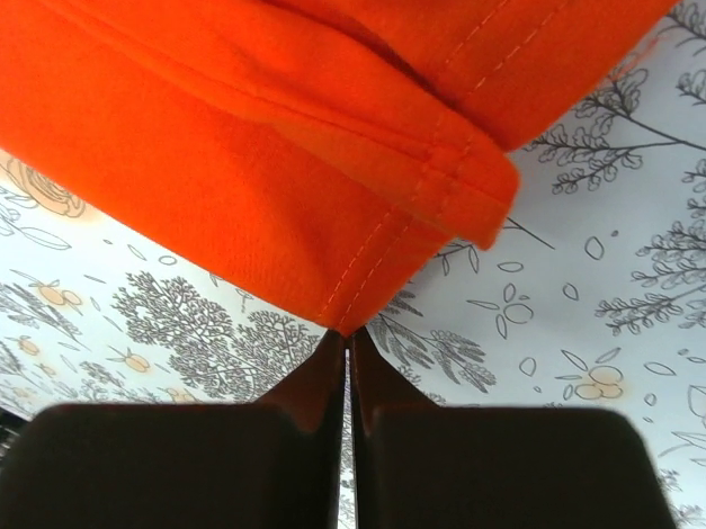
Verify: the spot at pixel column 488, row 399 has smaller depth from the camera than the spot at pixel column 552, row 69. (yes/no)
No
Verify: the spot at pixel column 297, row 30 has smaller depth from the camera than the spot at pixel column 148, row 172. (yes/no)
Yes
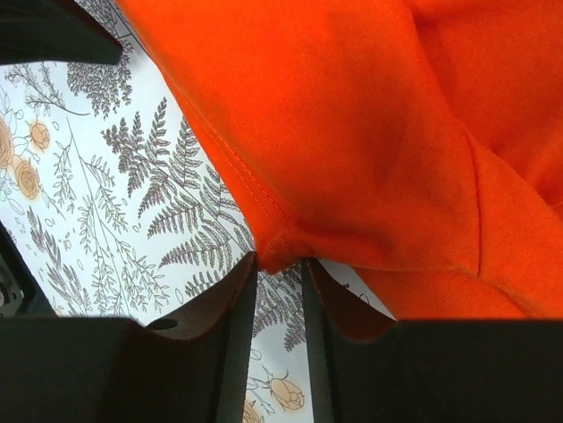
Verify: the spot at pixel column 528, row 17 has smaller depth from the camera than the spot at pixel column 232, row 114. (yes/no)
Yes
